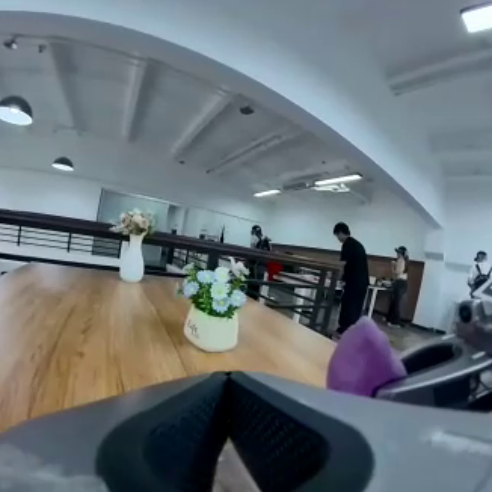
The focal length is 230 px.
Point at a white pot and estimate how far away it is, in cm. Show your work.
Pixel: (216, 335)
Opposite edges: (184, 326), (237, 333)
Apparent span = √((237 - 184)² + (333 - 326)²) = 53 px
Real span ≈ 11.4 cm
Depth = focal length · real span / apparent span = 230 · 11.4 / 53 = 49.5 cm
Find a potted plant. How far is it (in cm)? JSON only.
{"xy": [216, 292], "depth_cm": 45.3}
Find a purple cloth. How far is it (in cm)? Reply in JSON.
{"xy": [362, 364], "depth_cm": 15.9}
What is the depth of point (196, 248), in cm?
133.0
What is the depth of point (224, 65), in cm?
122.2
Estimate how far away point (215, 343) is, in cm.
46.0
